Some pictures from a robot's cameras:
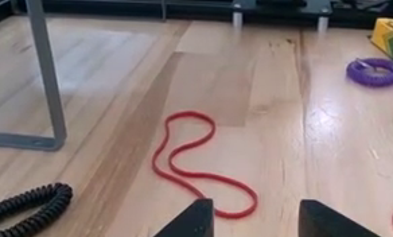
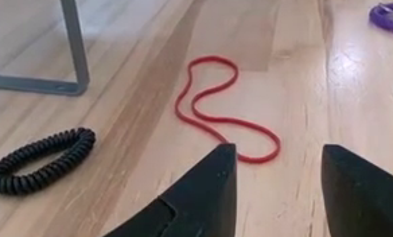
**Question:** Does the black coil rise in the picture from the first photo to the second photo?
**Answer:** yes

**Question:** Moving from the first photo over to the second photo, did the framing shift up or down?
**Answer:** down

